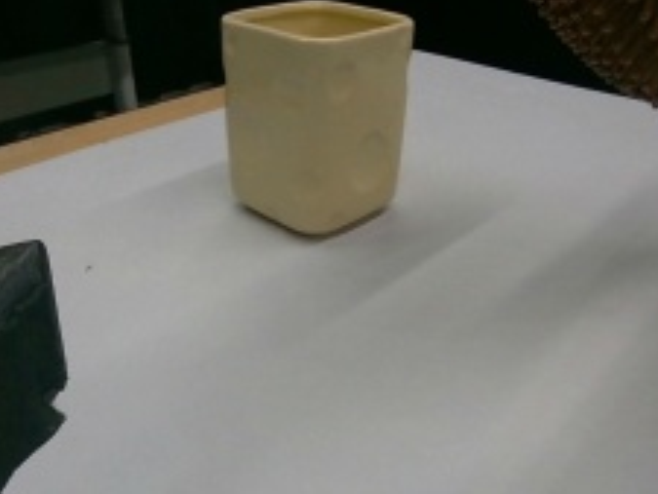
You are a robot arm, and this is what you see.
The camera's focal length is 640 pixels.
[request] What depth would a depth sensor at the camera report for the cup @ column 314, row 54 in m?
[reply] 0.298 m.
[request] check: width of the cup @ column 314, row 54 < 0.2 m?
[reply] Yes.
